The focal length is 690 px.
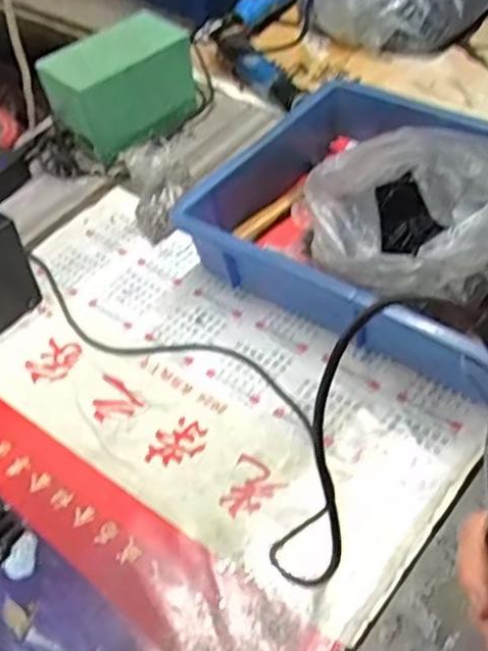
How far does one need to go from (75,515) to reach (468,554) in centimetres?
36.7

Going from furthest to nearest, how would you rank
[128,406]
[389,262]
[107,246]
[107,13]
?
[107,13] > [107,246] > [128,406] > [389,262]

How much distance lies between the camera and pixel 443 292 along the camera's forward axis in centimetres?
58.0

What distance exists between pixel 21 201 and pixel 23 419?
1.043ft

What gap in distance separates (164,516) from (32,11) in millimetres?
950

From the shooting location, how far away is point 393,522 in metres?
0.507

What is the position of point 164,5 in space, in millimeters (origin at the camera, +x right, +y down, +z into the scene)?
(-113, -475, 1087)

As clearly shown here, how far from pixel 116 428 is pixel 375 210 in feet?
1.032

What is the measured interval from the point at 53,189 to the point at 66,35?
1.385ft

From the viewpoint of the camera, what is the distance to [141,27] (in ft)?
2.829

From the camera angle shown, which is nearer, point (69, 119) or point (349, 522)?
point (349, 522)

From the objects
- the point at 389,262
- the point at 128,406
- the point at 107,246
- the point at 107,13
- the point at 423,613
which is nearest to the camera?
the point at 423,613

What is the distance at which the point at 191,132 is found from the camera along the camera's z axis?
0.882 metres

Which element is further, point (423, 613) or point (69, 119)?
point (69, 119)

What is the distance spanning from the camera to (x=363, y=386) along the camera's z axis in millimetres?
603

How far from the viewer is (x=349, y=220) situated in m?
0.632

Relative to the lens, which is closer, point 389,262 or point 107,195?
point 389,262

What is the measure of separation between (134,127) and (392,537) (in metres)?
0.582

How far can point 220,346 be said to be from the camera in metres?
0.666

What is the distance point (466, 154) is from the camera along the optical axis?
0.616m

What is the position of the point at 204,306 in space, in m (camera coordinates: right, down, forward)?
(-0.037, -0.018, 0.696)

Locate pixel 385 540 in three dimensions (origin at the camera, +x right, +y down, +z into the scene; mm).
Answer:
(106, 161, 500)

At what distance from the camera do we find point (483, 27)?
969 mm
